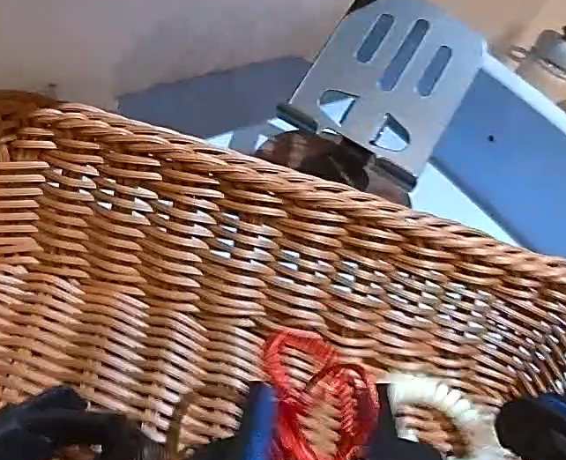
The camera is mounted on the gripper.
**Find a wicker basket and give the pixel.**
(0, 237)

